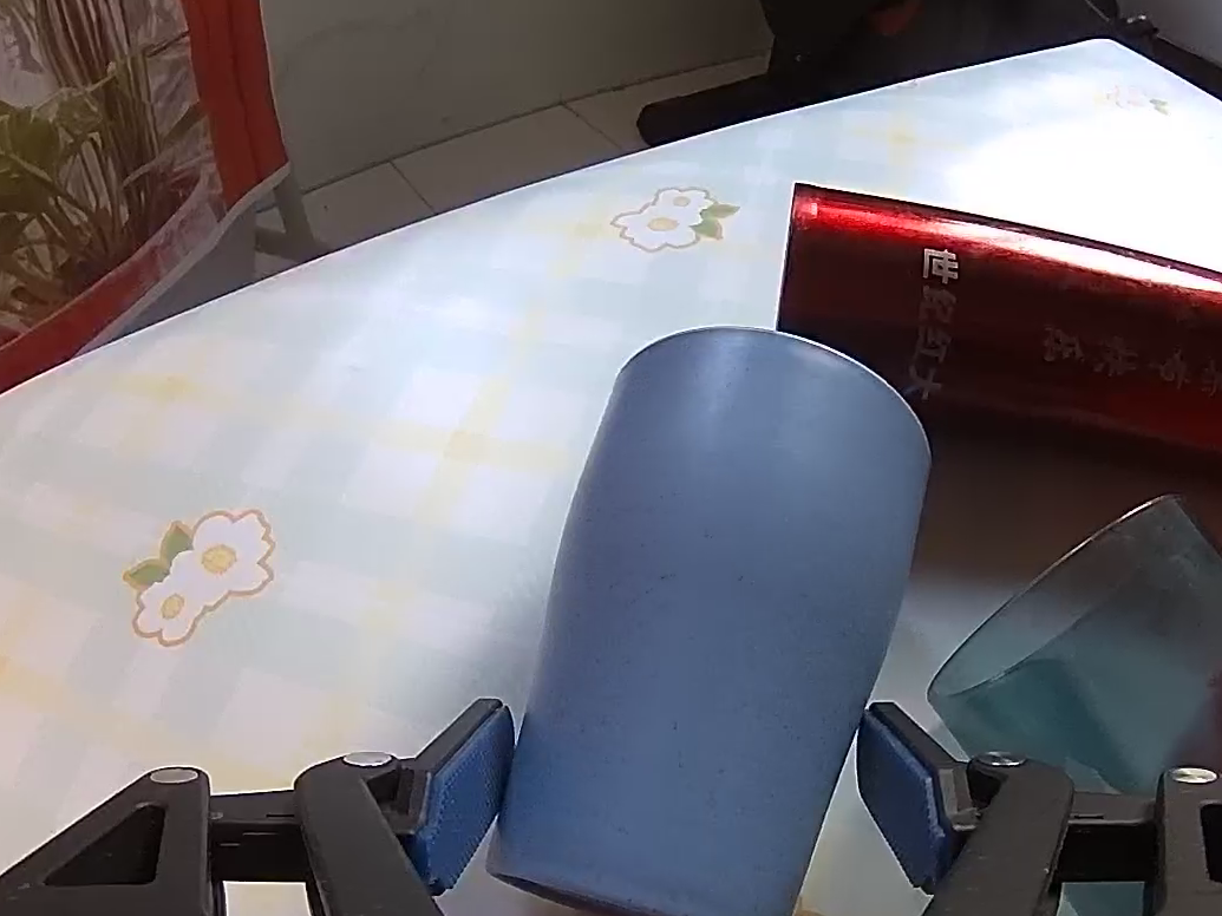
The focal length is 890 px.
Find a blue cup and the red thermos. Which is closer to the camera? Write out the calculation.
Blue cup: at (716, 620), depth ≈ 13.0 cm
Red thermos: at (1087, 349), depth ≈ 20.3 cm
Comparison: 13.0 < 20.3
Closer: blue cup
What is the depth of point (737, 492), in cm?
13.8
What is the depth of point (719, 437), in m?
0.143
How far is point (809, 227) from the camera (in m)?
0.207
